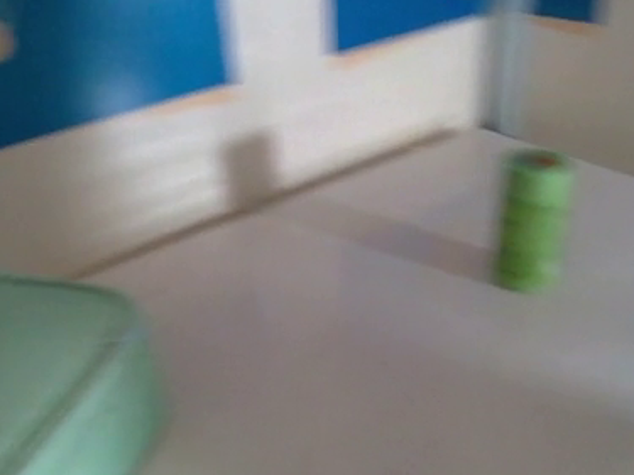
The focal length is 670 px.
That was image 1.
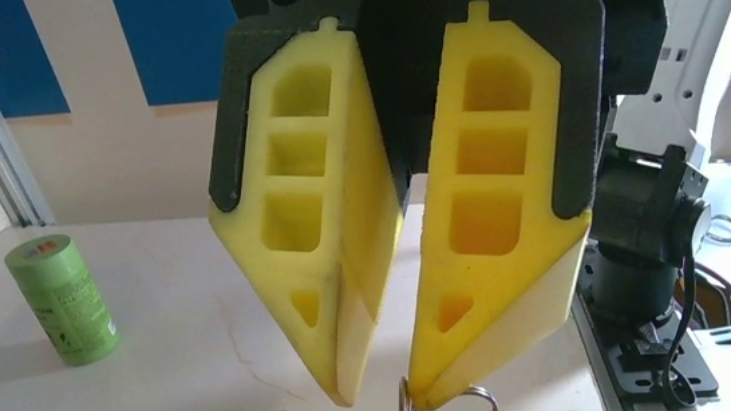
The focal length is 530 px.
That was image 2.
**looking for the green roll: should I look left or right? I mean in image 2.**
Left.

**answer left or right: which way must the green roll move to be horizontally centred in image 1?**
Left.

